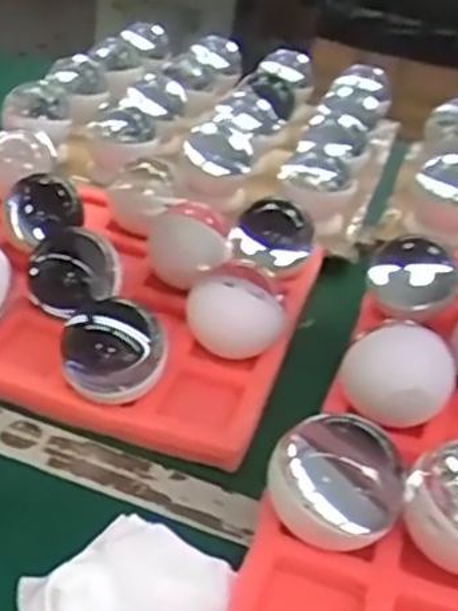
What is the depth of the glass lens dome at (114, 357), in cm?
59.2
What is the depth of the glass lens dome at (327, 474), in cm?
48.3
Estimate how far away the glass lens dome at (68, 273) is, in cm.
67.2
